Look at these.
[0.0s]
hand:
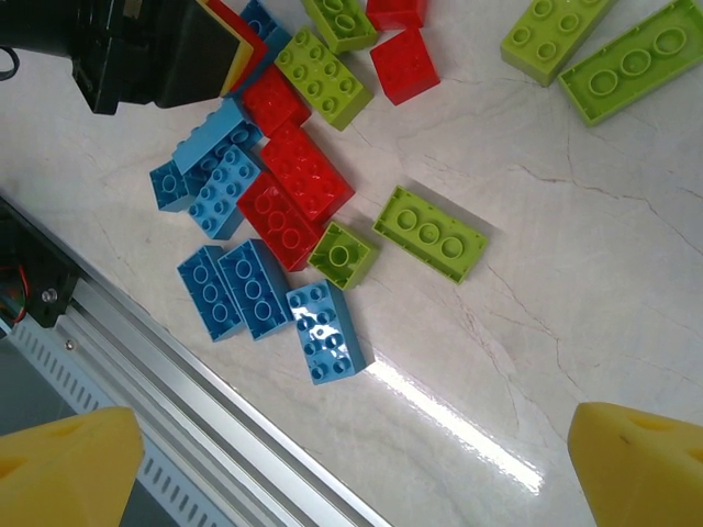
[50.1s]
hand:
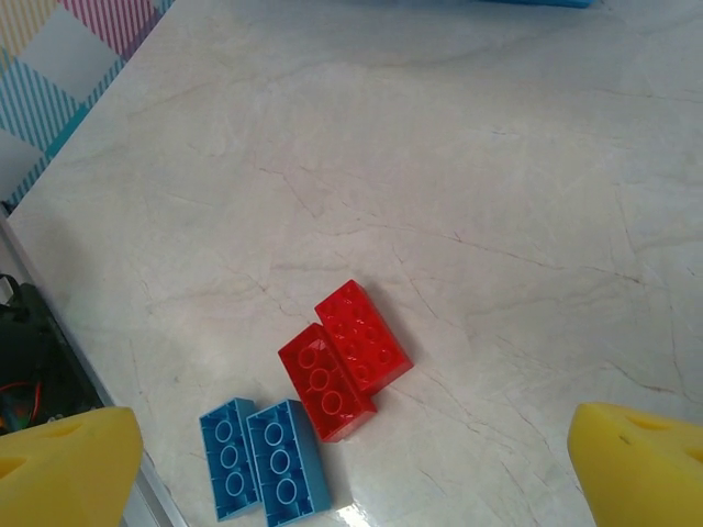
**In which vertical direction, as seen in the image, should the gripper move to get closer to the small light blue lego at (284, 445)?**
down

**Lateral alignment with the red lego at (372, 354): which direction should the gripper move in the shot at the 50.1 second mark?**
right

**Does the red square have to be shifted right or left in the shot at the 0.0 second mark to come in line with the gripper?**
right

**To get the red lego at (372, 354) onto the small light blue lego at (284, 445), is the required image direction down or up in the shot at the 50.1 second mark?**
down

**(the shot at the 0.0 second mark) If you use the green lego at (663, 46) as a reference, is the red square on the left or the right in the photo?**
left

